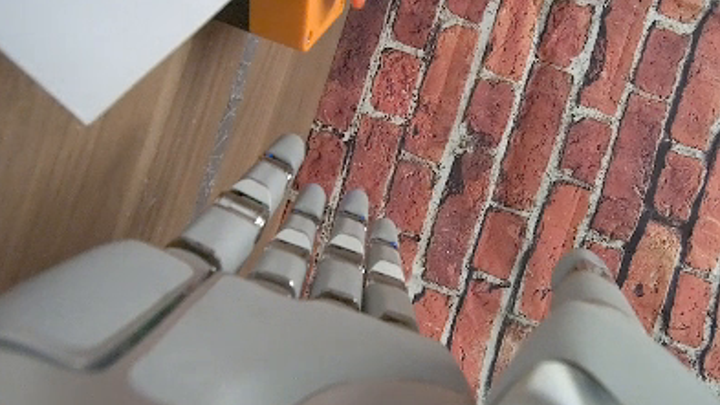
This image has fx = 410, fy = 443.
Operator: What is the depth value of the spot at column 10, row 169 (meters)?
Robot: The estimated depth of the spot at column 10, row 169 from the camera is 0.153m.
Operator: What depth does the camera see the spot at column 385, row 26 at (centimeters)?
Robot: Seen from the camera, the spot at column 385, row 26 lies at a depth of 56.1cm.
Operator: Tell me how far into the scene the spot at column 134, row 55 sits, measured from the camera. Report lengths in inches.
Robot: Along the camera's viewing axis, the spot at column 134, row 55 is 4.1in out.
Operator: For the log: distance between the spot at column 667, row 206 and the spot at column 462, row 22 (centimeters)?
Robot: The real-world distance between the spot at column 667, row 206 and the spot at column 462, row 22 is approximately 36.8cm.
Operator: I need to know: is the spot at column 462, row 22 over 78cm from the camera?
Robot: no
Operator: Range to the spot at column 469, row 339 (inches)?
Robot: In this image, the depth of the spot at column 469, row 339 is roughly 22.5in.
